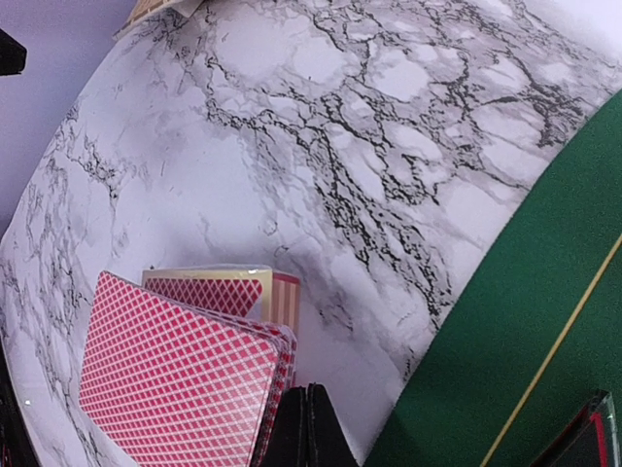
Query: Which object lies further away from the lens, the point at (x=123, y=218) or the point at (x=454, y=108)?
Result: The point at (x=123, y=218)
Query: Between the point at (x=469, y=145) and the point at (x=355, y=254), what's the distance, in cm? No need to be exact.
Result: 6 centimetres
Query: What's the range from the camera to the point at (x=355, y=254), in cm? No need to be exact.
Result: 12 centimetres
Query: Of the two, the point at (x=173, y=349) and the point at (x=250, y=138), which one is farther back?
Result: The point at (x=250, y=138)
